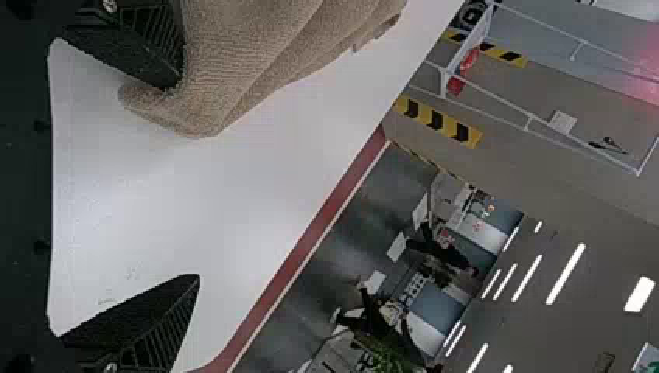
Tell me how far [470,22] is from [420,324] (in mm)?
13780

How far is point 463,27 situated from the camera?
2.439 metres

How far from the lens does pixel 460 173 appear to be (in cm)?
277.0

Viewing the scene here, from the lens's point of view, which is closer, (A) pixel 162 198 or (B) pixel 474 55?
(A) pixel 162 198

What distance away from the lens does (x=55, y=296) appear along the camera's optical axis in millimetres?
277

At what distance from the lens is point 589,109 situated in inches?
80.30

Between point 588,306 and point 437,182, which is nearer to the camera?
point 588,306

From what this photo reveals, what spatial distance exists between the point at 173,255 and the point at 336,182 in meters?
0.326

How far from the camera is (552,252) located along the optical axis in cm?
717.5

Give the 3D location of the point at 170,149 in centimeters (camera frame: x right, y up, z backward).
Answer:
(-14.6, 3.1, -29.8)

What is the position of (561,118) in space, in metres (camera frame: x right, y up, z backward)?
(1.397, 0.407, -2.057)

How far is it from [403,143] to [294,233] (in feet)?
8.264

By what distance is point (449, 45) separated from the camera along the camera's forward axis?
2406 millimetres

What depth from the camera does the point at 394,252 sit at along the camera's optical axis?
7.403 metres

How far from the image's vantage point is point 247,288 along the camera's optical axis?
22.00 inches

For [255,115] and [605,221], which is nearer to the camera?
[255,115]

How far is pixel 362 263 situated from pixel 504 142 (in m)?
3.678

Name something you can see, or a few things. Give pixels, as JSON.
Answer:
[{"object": "towel", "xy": [233, 62]}]
